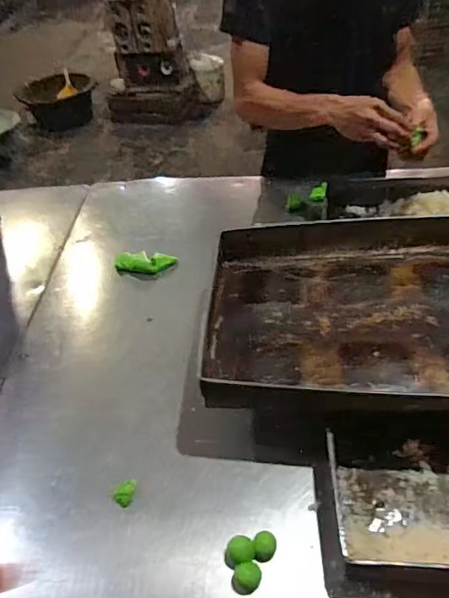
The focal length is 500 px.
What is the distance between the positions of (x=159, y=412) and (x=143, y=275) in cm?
36.7

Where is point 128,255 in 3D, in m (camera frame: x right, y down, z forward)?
(-0.208, -0.090, 1.095)

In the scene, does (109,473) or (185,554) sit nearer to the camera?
(185,554)

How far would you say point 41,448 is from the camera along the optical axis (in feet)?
2.592

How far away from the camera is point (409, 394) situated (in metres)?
0.692

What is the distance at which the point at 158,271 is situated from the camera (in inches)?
42.60

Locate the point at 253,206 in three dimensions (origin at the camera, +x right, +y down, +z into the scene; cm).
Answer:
(6.9, -21.5, 123.0)

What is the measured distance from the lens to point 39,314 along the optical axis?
39.84 inches

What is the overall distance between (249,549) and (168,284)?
576 mm

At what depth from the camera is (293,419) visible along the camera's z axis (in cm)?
71.6

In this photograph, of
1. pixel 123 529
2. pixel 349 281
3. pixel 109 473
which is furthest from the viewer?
pixel 349 281

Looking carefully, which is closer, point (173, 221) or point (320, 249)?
point (320, 249)

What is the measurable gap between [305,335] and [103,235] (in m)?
0.649

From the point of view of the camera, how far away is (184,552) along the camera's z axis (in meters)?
0.626

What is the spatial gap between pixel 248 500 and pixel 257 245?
47.4 cm

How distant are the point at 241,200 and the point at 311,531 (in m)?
0.839

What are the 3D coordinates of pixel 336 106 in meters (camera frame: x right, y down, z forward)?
(0.221, -0.375, 1.041)

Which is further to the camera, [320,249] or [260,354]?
[320,249]

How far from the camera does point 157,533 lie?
65.0 cm

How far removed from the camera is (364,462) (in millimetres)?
696

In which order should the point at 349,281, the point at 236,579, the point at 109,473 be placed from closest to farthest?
the point at 236,579
the point at 109,473
the point at 349,281

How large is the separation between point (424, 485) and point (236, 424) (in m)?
0.284

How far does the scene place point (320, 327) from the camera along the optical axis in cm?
81.0
